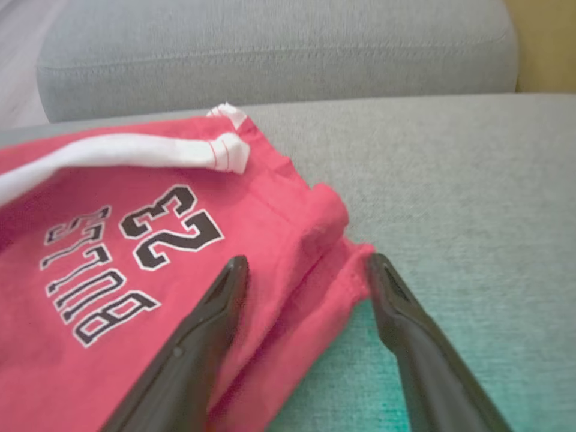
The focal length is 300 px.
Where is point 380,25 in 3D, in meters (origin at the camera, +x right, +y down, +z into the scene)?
(0.087, -0.179, 0.285)

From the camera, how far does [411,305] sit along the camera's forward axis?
8.1cm

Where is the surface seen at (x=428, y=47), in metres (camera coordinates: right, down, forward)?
(0.133, -0.159, 0.282)

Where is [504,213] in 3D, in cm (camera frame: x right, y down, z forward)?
(9.4, -0.1, 12.2)

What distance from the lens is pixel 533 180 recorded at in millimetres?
133

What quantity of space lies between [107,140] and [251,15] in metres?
0.253

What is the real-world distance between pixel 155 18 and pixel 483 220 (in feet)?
1.172

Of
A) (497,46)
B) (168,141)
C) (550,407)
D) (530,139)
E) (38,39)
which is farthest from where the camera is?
(38,39)

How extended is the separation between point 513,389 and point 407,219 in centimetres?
7.0

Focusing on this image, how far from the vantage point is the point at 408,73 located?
292mm

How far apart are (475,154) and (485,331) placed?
0.091m

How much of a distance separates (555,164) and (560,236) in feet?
0.151

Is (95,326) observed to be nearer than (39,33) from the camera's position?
Yes

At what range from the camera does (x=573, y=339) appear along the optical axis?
0.296 feet

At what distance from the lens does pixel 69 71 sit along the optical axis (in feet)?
1.074

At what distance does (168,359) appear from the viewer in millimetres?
67

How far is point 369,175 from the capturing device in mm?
143

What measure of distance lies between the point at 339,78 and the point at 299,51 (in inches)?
1.79

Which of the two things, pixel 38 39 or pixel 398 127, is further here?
pixel 38 39

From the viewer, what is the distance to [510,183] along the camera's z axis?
0.434ft

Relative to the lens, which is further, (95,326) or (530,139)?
(530,139)

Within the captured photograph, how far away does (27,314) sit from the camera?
0.102 m

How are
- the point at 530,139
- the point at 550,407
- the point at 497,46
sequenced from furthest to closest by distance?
the point at 497,46, the point at 530,139, the point at 550,407
